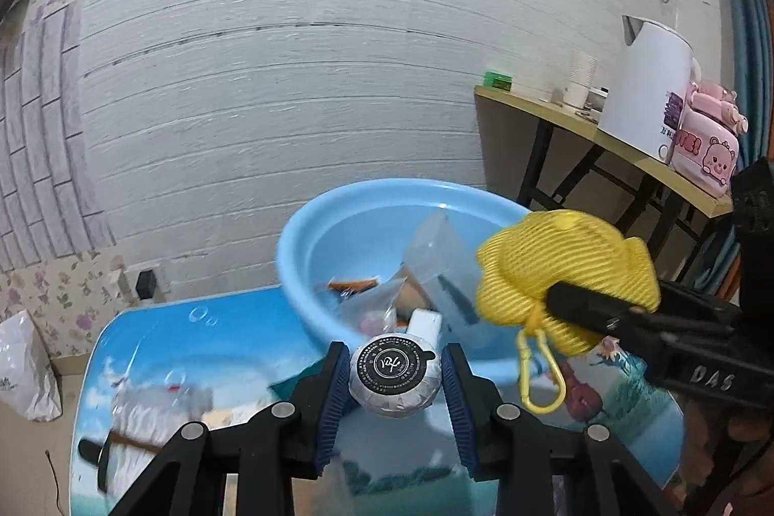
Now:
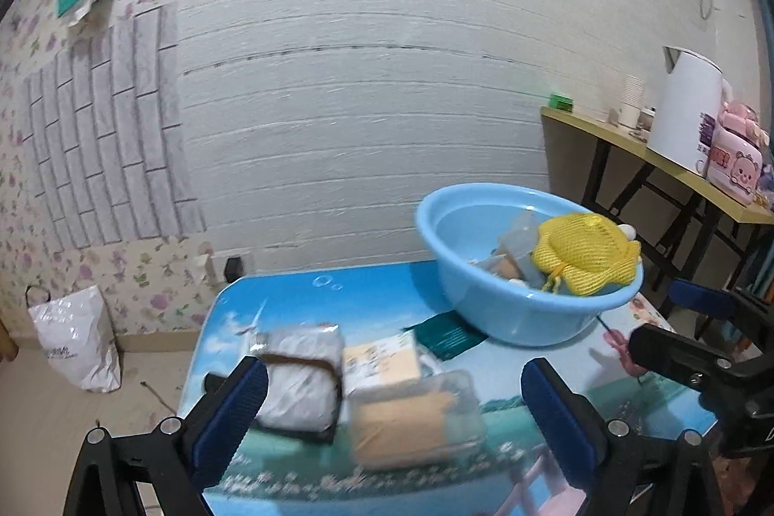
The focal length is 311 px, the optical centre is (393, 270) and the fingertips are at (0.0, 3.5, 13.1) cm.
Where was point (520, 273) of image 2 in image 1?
[429, 302]
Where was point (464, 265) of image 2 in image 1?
[320, 314]
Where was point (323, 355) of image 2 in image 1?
[161, 440]
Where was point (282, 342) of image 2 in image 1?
[132, 413]
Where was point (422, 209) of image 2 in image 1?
[289, 227]
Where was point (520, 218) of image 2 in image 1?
[429, 222]
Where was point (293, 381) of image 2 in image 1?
[137, 468]
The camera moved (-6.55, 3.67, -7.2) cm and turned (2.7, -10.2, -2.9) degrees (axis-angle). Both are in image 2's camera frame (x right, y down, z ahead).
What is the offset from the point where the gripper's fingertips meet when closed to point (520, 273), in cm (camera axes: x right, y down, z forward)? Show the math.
Same point in image 1: (429, 302)
Lens distortion: small
With the camera's turn undone = (429, 302) rotated by (-2.7, 10.2, 2.9) degrees = (485, 322)
Shift in y = 322 - 273 = 49 px
Pixels from centre = 322 - 270 = 52 px
Depth = (focal length * move down - pixels from centre * move ahead) / shift = (311 * 3.67 - 52 * (-7.2)) / 49 = (1141.37 - (-374.4)) / 49 = 1515.77 / 49 = 30.9 cm
Right of the camera ~ 13.4 cm
Down from the camera ~ 0.3 cm
From the fingertips = (right, down, depth) - fingertips = (13.4, 0.3, 30.9) - (0.0, 3.5, 13.1) = (13.4, -3.2, 17.8) cm
Between the fingers? no
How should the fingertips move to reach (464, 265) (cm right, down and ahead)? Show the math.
Same point in image 1: (320, 314)
Lens distortion: small
With the camera's turn undone = (320, 314) rotated by (-2.7, 10.2, 2.9) degrees = (374, 325)
Shift in x = 374 - 464 = -90 px
Pixels from centre = 374 - 393 = -19 px
Depth = (focal length * move right - pixels from centre * move ahead) / shift = (311 * (-6.55) - (-19) * (-7.2)) / (-90) = (-2037.05 - 136.8) / (-90) = -2173.85 / (-90) = 24.2 cm
Right of the camera ~ 5.7 cm
Down from the camera ~ -0.4 cm
From the fingertips = (right, down, depth) - fingertips = (5.7, -0.4, 24.2) - (0.0, 3.5, 13.1) = (5.7, -3.9, 11.1) cm
Between the fingers? no
